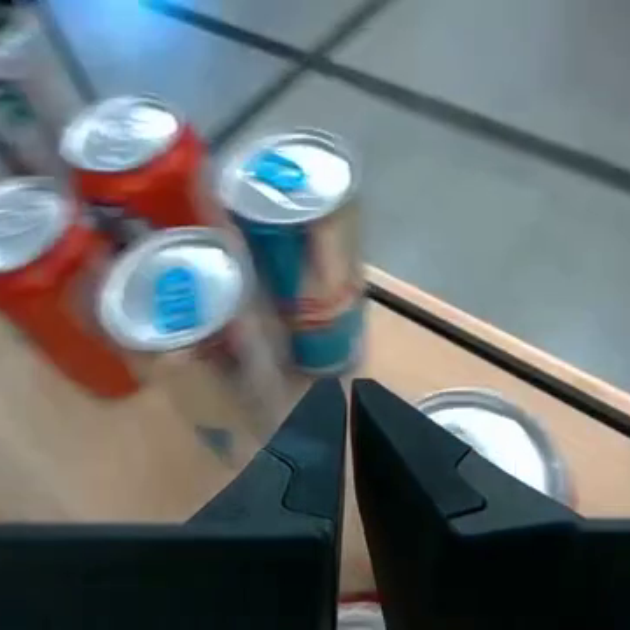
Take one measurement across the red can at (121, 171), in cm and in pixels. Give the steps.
Actual size ≈ 6.2 cm
Opposite edges: (75, 183), (205, 150)
Apparent size = √((205 - 75)² + (183 - 150)²) = 134 px
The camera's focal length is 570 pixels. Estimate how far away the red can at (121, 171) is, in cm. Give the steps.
Distance from the camera = focal length × actual size / apparent size = 570 × 6.2 / 134 = 26.4 cm
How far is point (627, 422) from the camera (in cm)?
30.2
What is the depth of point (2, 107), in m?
0.28
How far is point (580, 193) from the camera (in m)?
1.46
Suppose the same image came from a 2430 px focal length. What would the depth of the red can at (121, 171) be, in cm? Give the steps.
Distance from the camera = focal length × actual size / apparent size = 2430 × 6.2 / 134 = 112.4 cm
